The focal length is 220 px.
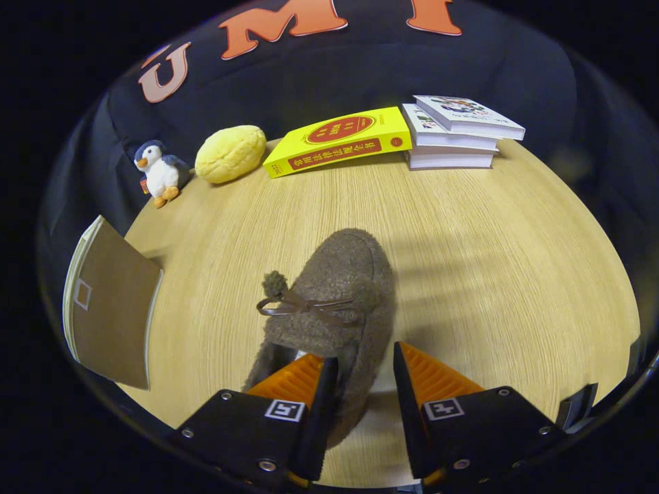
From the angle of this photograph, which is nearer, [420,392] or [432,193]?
[420,392]

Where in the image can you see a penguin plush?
[158,171]

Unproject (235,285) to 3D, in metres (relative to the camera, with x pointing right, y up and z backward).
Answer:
(-0.129, -0.057, -0.285)

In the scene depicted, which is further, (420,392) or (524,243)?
(524,243)

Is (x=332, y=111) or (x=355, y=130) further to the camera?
(x=332, y=111)

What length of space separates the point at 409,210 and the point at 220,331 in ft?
1.00

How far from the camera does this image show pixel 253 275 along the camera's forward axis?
28.5 centimetres

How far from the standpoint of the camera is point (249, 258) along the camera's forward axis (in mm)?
306

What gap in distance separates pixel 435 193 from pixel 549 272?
20.3 cm

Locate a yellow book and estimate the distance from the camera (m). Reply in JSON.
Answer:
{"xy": [338, 140], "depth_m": 0.337}

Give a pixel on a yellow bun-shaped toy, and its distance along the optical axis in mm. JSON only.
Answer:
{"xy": [230, 152], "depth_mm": 402}

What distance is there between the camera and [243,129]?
409 millimetres

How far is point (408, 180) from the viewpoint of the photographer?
31.7cm

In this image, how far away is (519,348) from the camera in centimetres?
14.0

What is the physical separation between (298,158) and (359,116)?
0.18m

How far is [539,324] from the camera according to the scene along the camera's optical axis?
0.14 metres

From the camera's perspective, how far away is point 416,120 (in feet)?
1.02

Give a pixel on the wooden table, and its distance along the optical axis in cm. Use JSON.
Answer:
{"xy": [504, 261], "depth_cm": 20.3}

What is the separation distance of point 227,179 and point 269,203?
0.18 m

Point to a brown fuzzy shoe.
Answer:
[338, 288]

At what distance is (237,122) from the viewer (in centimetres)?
58.5

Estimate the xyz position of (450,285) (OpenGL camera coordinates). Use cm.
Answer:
(12.6, -4.6, -20.8)
